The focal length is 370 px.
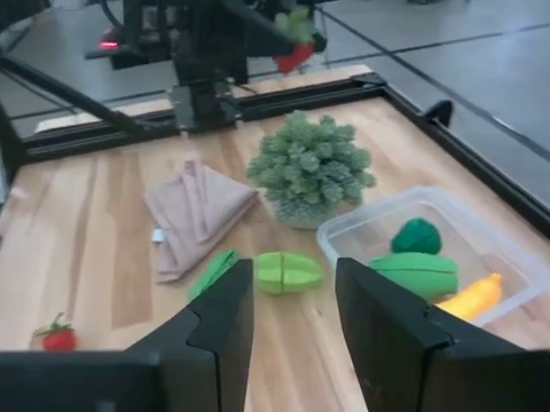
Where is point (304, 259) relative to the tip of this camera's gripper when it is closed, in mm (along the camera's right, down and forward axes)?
(27, 41, 315)

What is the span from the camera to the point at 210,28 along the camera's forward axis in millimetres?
269

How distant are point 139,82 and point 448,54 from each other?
8.694 ft

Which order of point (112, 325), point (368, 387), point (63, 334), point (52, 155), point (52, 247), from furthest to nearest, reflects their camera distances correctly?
point (52, 155), point (52, 247), point (112, 325), point (63, 334), point (368, 387)

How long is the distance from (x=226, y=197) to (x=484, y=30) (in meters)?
4.092

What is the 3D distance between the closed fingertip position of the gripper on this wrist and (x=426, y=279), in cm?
32.1

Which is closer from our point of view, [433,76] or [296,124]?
[296,124]

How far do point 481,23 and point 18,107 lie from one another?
4295mm

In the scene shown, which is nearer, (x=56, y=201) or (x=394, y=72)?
(x=56, y=201)

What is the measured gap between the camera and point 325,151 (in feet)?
1.370

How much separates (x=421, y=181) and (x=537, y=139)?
213.2 centimetres

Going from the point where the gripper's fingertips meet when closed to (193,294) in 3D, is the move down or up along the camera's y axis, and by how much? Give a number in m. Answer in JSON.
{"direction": "down", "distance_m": 0.078}

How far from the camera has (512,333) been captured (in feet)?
1.255

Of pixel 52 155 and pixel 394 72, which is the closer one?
pixel 52 155

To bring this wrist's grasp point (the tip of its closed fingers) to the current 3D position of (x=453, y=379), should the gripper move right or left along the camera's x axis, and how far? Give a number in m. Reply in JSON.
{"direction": "right", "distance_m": 0.019}

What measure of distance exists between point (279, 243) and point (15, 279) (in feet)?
1.130

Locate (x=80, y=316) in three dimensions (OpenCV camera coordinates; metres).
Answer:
(-0.224, 0.128, 0.418)

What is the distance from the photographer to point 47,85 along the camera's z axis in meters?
0.606

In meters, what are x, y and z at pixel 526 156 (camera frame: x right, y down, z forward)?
(1.388, -0.276, 2.096)

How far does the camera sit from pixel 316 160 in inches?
16.31

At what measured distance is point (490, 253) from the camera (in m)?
0.462

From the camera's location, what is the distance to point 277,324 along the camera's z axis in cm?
40.3

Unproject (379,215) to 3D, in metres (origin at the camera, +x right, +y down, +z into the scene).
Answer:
(0.123, 0.011, 0.445)

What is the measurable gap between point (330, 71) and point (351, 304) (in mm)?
865

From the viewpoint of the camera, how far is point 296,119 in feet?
1.488

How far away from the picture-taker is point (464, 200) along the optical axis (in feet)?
1.758

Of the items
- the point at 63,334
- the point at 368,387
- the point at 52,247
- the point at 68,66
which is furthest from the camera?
the point at 68,66
